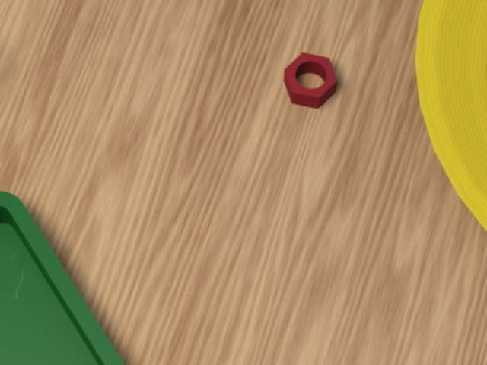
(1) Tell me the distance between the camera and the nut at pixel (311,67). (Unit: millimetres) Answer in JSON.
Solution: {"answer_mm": 708}
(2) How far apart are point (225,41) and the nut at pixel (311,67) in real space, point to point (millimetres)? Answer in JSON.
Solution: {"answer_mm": 39}
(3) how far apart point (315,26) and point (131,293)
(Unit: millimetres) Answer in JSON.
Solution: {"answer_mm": 142}
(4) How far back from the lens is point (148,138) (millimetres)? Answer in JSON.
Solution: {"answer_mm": 698}
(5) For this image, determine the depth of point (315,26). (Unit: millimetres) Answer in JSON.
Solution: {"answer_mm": 722}
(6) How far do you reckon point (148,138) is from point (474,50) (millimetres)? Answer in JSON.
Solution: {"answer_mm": 138}
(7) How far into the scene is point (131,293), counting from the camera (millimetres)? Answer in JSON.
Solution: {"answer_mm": 669}
